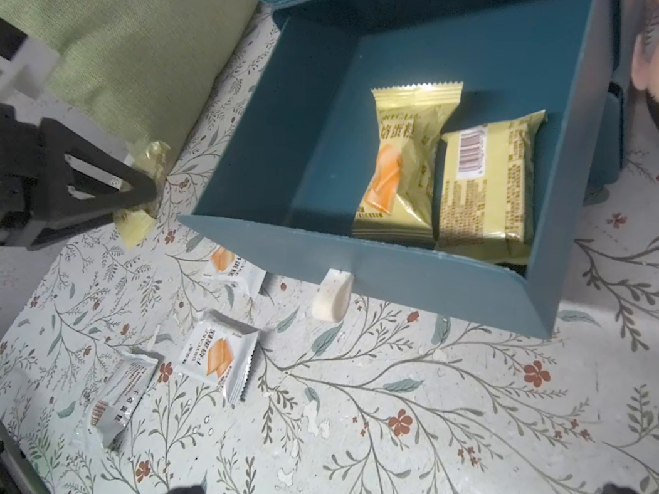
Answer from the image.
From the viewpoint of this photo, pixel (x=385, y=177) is 8.5 in away.
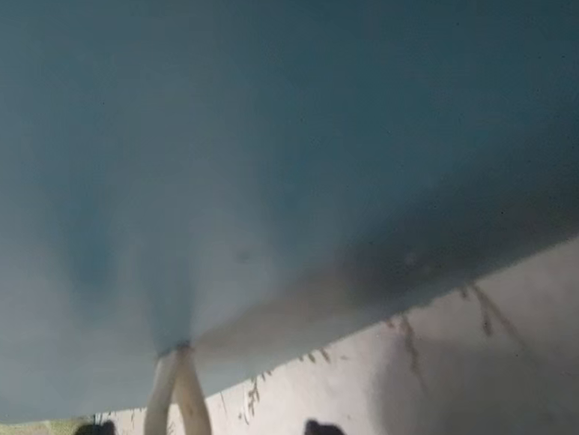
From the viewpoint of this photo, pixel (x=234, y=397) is 7.2 in away.
